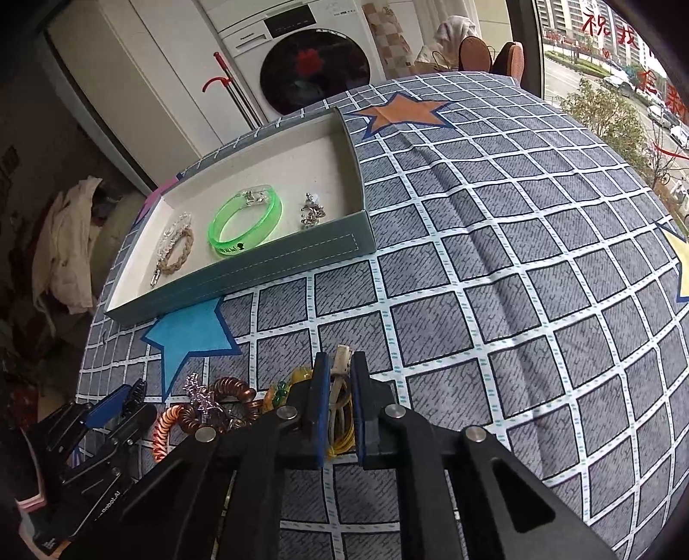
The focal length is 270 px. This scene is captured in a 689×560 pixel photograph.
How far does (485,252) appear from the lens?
14.4cm

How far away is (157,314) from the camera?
21.4 cm

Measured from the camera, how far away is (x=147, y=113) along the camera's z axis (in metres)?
0.635

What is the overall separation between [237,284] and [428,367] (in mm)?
142

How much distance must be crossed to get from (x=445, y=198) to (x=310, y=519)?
0.224 meters

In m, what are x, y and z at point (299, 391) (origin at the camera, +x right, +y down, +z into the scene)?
(-0.014, 0.036, 0.092)

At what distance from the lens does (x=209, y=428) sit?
67mm

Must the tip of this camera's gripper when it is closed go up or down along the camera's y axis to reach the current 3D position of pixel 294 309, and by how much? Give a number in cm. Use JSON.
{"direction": "up", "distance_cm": 2.7}

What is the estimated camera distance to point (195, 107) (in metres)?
0.891

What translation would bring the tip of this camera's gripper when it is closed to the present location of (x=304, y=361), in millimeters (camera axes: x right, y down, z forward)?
(-20, 2, 20)

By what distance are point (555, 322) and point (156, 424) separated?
10.87 inches

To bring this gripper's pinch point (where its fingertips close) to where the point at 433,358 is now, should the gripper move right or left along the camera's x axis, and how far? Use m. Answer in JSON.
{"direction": "right", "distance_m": 0.048}

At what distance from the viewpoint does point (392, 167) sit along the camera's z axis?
0.213m

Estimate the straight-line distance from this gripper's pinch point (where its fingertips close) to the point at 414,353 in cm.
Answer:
4.0

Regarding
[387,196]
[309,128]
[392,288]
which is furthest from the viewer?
[309,128]

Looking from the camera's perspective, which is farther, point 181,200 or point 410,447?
point 181,200

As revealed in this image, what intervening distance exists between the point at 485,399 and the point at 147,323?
0.954 ft

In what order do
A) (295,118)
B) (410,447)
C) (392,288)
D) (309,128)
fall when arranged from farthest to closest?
(295,118)
(309,128)
(392,288)
(410,447)

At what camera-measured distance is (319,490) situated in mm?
107

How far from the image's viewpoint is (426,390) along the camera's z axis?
11.8cm

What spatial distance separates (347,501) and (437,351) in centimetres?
8.9

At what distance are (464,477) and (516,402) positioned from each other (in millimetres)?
65

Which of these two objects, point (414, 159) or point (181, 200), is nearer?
point (414, 159)

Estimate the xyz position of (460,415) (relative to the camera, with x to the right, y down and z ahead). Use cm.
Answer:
(5.8, 5.7, 10.6)

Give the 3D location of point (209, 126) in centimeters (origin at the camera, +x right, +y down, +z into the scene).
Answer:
(-63.6, -83.2, 101.2)

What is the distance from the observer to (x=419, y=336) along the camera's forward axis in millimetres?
134

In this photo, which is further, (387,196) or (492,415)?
(387,196)
